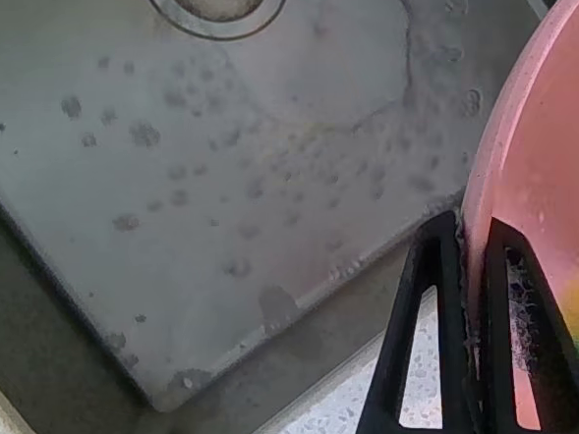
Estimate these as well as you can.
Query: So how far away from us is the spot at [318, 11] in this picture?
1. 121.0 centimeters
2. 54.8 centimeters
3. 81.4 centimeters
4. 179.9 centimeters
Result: 2
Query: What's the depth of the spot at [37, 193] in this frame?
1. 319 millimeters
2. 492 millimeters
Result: 2
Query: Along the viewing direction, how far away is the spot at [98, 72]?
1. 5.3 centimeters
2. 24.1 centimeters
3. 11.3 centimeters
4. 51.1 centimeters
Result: 4
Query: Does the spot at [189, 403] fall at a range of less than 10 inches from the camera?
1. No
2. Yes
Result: 1
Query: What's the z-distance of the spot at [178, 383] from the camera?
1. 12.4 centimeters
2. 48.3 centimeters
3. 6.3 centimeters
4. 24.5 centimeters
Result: 2
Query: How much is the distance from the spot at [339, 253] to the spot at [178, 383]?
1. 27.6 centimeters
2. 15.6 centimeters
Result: 2
